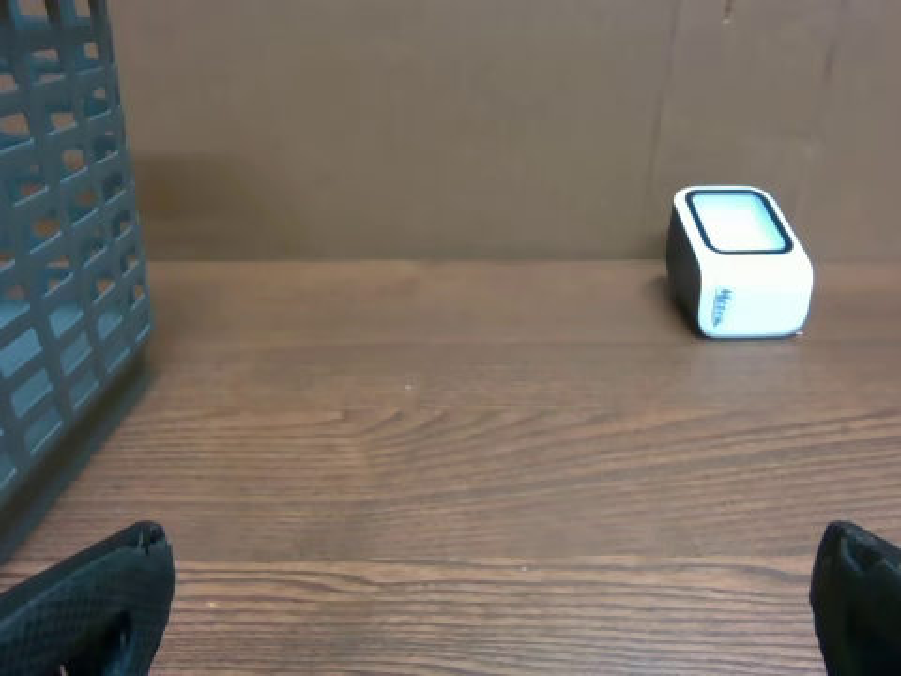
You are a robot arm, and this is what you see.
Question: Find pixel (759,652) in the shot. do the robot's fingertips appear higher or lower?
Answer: higher

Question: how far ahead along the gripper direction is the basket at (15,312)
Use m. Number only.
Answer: 0.185

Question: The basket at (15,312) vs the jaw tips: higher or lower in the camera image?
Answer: higher

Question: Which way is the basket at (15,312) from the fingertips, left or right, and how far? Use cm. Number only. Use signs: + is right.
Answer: -21.5

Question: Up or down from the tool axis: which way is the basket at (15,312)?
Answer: down

